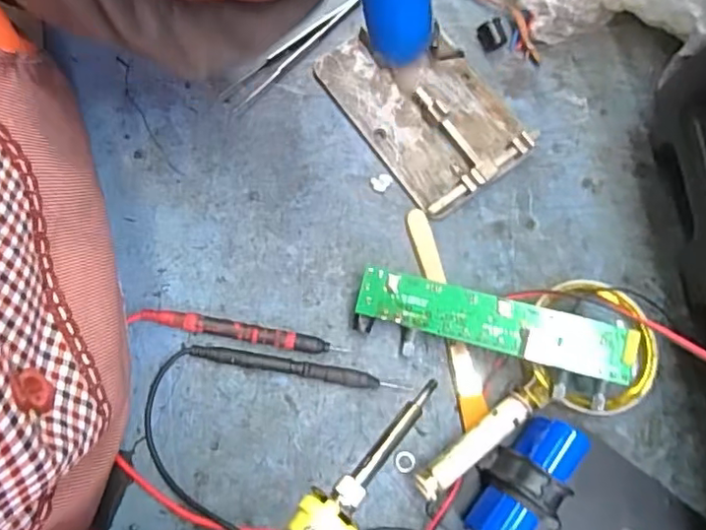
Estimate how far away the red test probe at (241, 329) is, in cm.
32.3
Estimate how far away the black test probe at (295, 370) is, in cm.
31.9
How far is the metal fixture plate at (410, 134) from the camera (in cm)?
34.9
